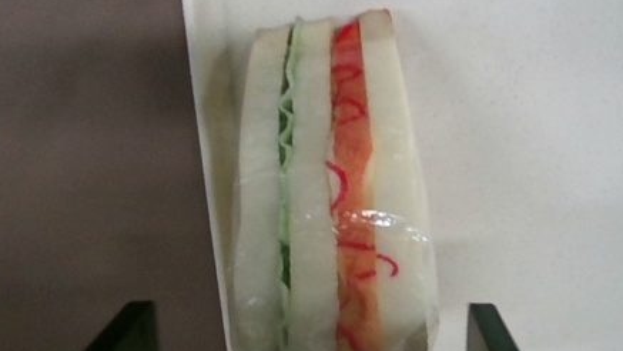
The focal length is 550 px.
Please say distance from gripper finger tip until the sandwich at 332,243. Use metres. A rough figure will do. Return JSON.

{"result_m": 0.04}

